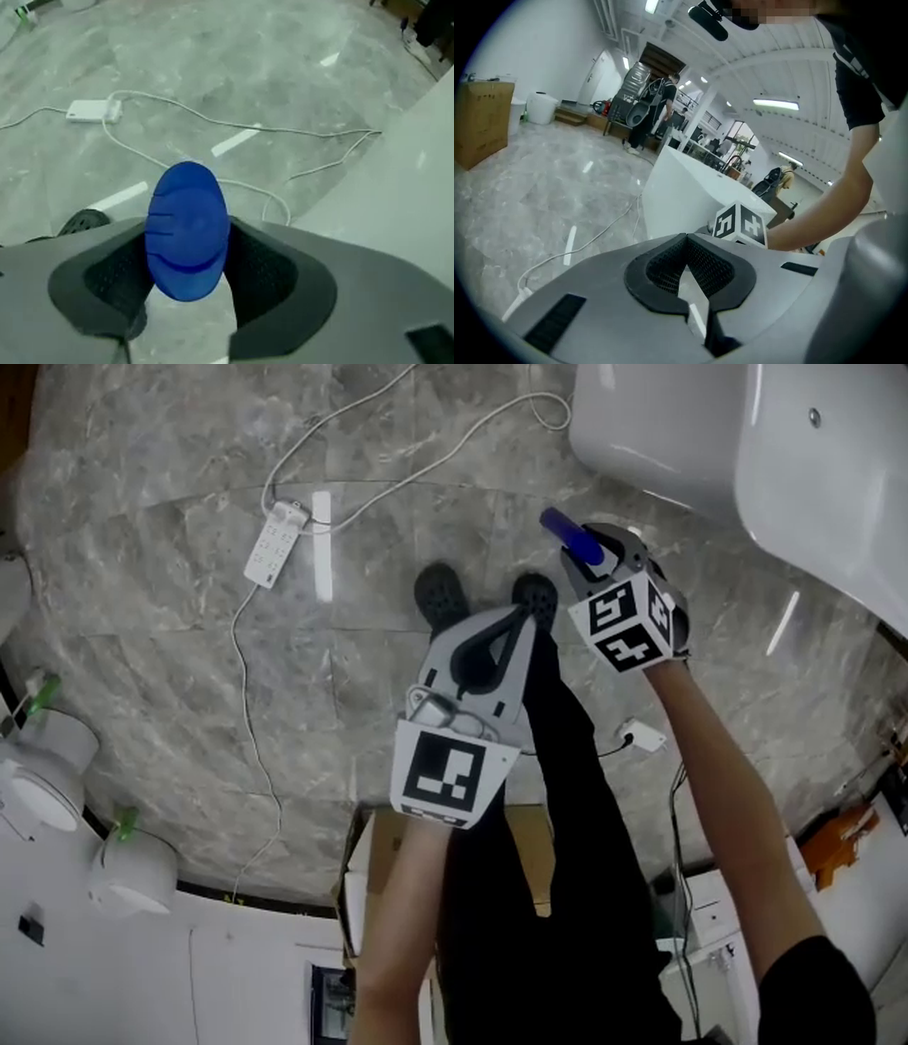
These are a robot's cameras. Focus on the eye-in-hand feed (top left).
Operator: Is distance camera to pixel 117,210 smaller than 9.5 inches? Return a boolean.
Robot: false
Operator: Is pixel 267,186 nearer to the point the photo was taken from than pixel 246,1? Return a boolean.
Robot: true
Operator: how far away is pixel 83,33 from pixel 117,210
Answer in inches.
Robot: I'd say 44.0 inches.
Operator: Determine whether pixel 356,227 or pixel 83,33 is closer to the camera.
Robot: Pixel 356,227.
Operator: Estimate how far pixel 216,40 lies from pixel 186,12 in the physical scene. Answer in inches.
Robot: Close to 15.6 inches.
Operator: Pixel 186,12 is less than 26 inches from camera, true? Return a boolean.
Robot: false
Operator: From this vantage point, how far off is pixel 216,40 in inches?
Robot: It's roughly 30.8 inches from the lens.
